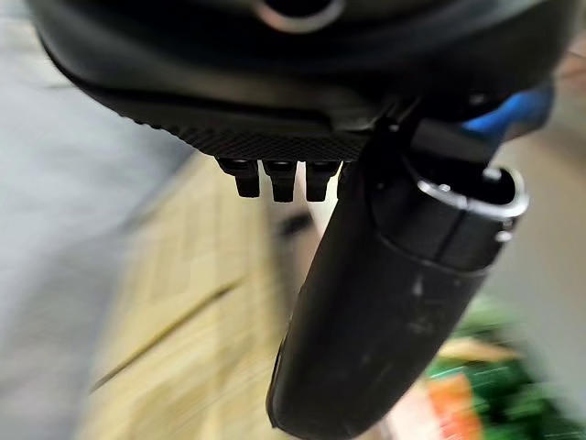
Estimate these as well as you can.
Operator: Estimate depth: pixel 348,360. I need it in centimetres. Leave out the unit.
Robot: 8.0
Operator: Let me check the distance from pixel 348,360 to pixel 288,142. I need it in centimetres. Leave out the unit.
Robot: 6.2
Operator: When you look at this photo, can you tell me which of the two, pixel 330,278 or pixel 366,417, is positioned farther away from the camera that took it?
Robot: pixel 366,417
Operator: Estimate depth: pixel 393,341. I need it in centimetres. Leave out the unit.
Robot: 7.2
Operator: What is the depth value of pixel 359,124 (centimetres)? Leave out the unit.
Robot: 5.5
